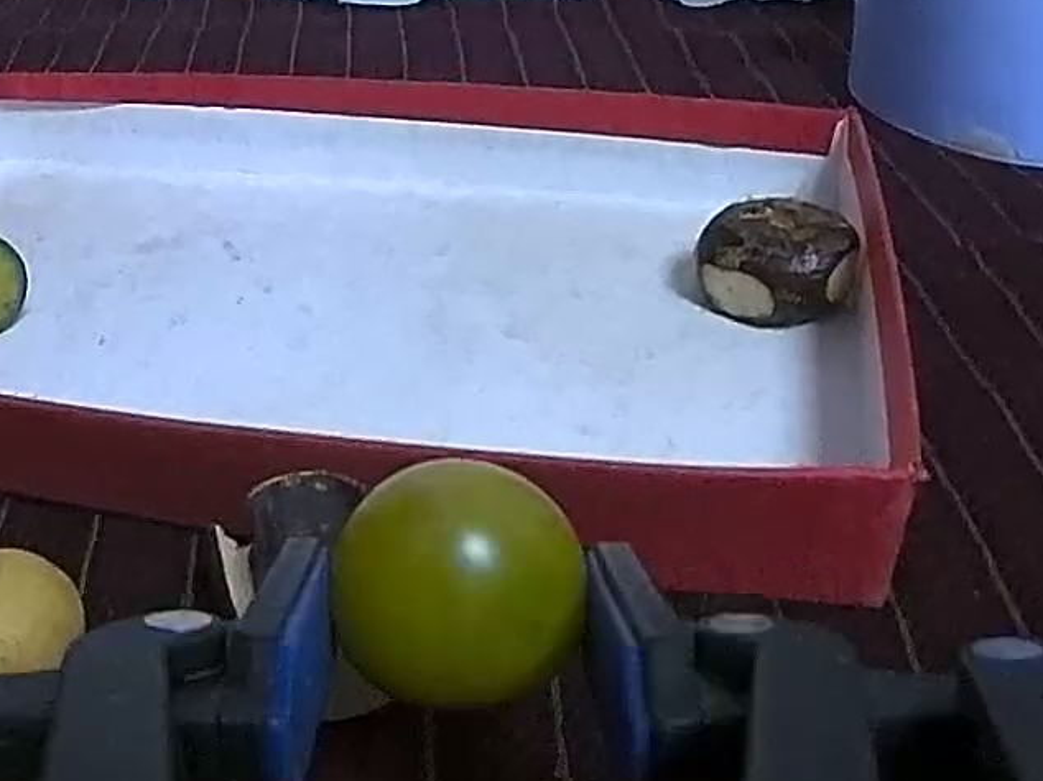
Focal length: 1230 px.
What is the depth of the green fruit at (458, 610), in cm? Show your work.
True size ≈ 2.8 cm
Edge pixels: (458, 459), (458, 706)
Size in the image = 706 − 459 = 247 px
Distance = focal length × true size ÷ size in the image = 1230 × 2.8 ÷ 247 = 13.9 cm
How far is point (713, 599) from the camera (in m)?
0.230
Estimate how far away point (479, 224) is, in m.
0.383
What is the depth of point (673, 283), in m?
0.345
